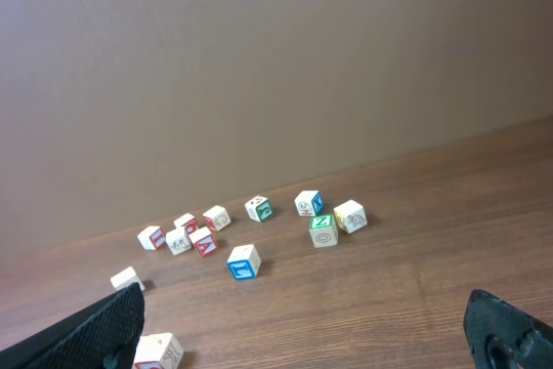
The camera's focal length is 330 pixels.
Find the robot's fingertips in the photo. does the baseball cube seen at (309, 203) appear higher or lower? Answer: In the photo, the baseball cube seen at (309, 203) appears higher than the robot's fingertips.
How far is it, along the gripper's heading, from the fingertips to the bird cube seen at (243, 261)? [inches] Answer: The forward offset of the bird cube seen at (243, 261) from the gripper's fingertips along the approach axis is 10.4 inches.
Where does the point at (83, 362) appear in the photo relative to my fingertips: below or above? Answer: In the photo, the point at (83, 362) is below the fingertips.
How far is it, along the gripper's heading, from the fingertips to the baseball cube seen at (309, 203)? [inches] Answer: The forward offset of the baseball cube seen at (309, 203) from the gripper's fingertips along the approach axis is 14.9 inches.
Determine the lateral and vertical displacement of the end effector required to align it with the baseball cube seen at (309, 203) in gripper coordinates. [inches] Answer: The in-plane displacement from the gripper axis to the baseball cube seen at (309, 203) amounts to 0.2 inches to the right and 6.6 inches down.
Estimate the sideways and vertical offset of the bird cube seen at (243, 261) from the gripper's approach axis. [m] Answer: The in-plane displacement from the gripper axis to the bird cube seen at (243, 261) amounts to 0.079 meters to the left and 0.190 meters down.
